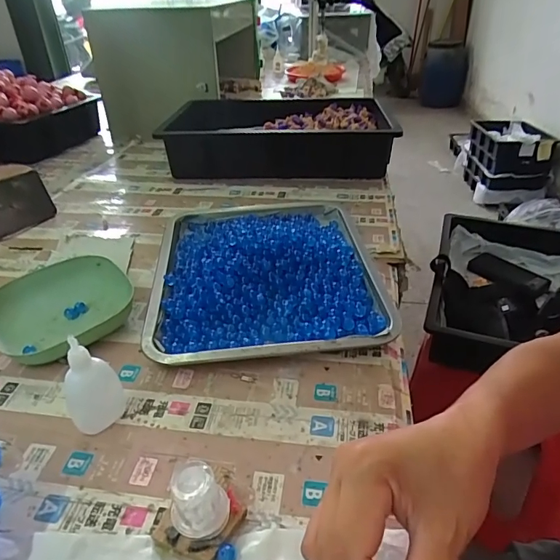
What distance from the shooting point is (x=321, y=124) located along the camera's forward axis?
0.916m

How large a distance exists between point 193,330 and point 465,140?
2.589 meters

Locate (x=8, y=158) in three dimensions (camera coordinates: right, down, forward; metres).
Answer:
(-0.591, -0.265, 0.966)

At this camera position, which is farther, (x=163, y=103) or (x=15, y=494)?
(x=163, y=103)

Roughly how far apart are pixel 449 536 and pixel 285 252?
0.373 m

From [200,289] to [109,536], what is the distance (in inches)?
9.98

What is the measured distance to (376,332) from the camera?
1.460 feet

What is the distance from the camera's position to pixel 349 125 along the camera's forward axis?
0.932 meters

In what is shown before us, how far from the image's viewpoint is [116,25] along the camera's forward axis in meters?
0.936

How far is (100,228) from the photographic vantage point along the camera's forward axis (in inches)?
26.81

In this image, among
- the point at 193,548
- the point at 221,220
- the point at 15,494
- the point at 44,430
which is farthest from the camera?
the point at 221,220

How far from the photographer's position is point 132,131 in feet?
3.958

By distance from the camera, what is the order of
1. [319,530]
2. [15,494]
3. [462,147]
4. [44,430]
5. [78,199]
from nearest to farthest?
[319,530] < [15,494] < [44,430] < [78,199] < [462,147]

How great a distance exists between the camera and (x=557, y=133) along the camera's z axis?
203.3 centimetres

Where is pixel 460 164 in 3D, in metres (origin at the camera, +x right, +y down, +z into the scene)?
(1.001, -0.643, 2.459)

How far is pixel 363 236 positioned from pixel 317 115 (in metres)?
0.489

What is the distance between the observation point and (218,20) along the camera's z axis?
1821 millimetres

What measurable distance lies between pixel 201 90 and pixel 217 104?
0.084 metres

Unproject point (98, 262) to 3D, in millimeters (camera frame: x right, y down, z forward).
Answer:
(-221, -22, 540)

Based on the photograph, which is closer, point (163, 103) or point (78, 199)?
point (78, 199)

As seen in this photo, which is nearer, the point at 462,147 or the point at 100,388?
the point at 100,388

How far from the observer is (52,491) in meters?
0.338

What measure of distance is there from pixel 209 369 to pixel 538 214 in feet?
5.777
